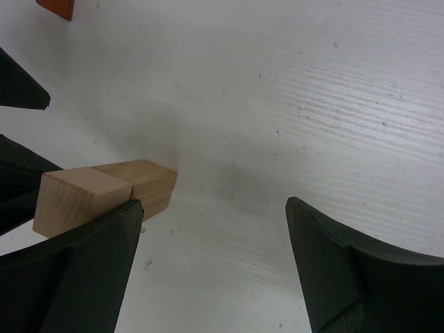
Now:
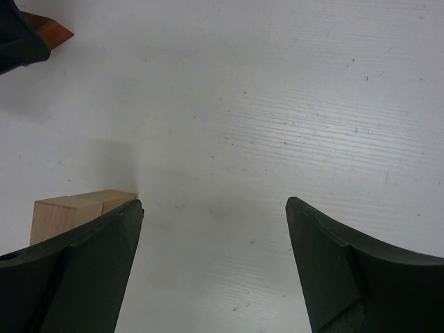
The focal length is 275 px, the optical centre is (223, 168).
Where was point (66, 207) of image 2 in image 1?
[82, 189]
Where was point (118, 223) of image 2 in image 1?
on the gripper
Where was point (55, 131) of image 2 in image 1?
[82, 81]
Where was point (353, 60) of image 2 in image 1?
out of view
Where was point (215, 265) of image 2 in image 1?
[264, 269]
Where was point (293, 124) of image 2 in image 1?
[400, 97]
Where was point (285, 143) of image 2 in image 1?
[384, 123]
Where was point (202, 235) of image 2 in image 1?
[252, 230]
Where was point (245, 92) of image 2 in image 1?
[336, 45]
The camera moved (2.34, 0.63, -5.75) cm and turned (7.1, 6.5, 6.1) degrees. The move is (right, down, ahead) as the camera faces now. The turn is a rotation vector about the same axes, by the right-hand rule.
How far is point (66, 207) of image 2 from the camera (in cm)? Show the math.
In image 1: (82, 189)
Lens distortion: small
Corrected for the turn = (82, 189) rotated by (-7.1, -6.5, -6.1) degrees = (42, 245)
Shift in y = 245 - 207 = 38 px
Pixels from centre = 245 - 168 = 77 px
Depth = (focal length * move down - pixels from centre * move ahead) / shift = (275 * 0.63 - 77 * (-5.75)) / 38 = (173.25 - (-442.75)) / 38 = 616 / 38 = 16.2 cm
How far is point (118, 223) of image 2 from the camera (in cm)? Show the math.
In image 1: it moves with the camera, so can't triangulate
Depth ~ 11.7 cm
